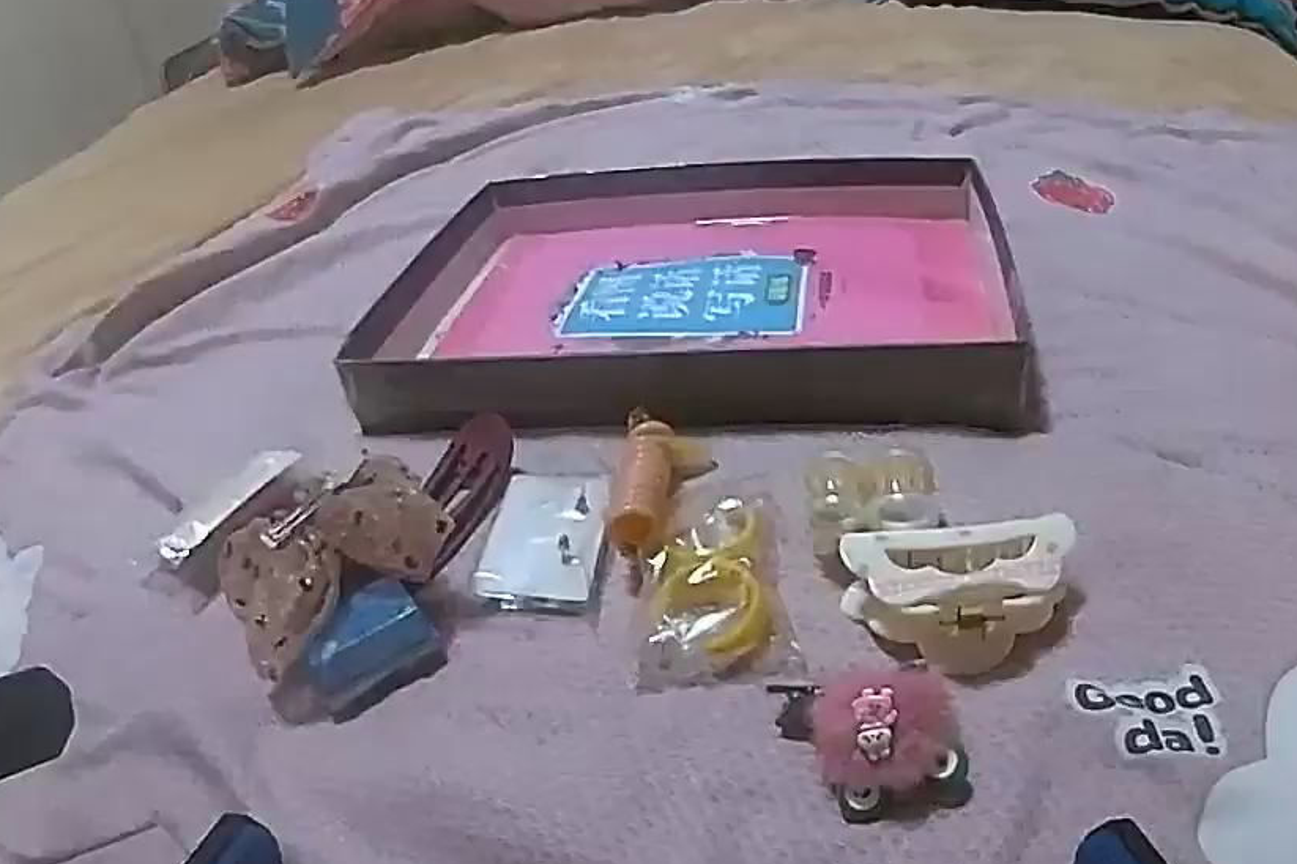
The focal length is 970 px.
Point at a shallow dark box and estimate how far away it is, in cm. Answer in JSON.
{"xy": [402, 366], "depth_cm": 41.0}
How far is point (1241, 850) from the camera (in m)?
0.222
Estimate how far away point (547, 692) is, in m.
0.297
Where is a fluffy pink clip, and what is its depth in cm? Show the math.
Position in the image: (884, 722)
Opposite edges: (811, 723), (957, 736)
Apparent span = sqrt((957 - 811)^2 + (736 - 723)^2) = 147 px
True span ≈ 4.0 cm
Distance = focal length * true span / apparent span = 970 * 4.0 / 147 = 26.4 cm
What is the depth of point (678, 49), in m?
1.033
